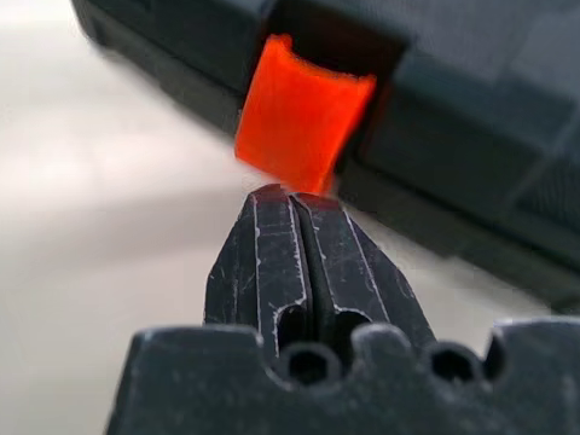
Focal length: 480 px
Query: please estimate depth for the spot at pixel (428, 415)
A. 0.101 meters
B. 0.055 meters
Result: B
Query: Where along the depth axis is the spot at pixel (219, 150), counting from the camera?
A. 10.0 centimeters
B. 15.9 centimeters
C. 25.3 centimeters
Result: B
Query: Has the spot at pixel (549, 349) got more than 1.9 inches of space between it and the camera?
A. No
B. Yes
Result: B
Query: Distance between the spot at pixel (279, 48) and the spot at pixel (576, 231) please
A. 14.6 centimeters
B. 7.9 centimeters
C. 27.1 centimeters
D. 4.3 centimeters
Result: B
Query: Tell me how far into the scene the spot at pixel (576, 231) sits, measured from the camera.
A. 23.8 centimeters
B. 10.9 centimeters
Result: B
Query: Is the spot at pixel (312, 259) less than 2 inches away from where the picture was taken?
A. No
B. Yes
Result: A
